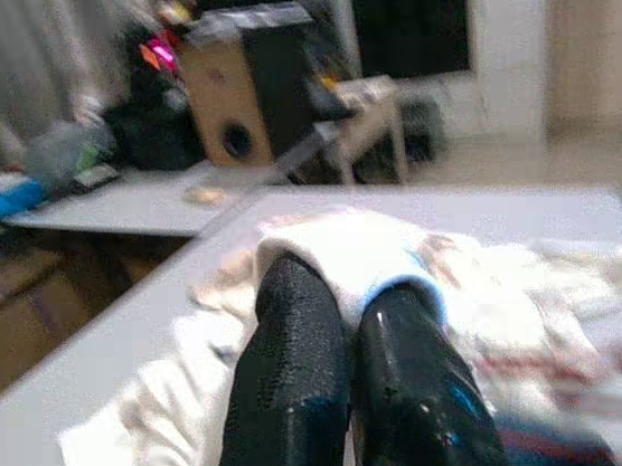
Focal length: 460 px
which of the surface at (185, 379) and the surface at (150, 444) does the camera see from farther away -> The surface at (185, 379), by depth.
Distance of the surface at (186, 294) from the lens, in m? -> It's roughly 0.728 metres from the lens.
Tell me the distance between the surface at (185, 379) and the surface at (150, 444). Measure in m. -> Straight line: 0.109 metres.
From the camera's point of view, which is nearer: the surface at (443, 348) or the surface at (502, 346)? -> Closer: the surface at (443, 348)
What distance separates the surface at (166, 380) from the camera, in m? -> I'd say 0.521 metres.
